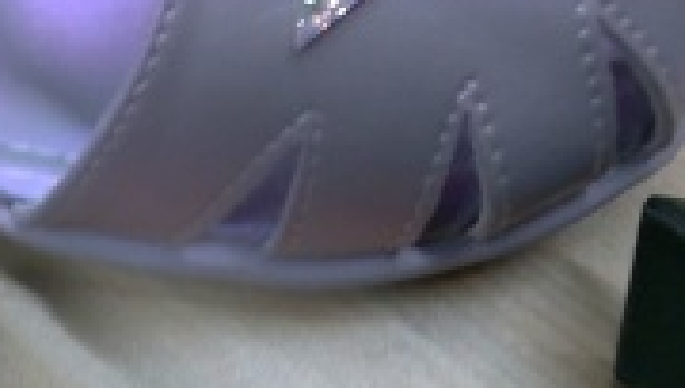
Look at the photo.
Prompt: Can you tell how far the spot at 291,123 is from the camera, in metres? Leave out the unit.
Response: 0.079

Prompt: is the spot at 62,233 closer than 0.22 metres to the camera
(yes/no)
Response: Yes.

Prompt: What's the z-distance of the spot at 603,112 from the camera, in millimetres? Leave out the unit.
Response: 90

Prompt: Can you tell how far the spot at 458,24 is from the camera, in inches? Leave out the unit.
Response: 3.2

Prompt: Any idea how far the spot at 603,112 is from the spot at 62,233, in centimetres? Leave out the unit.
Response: 5.9

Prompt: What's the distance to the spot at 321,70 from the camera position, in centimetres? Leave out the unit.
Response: 7.7

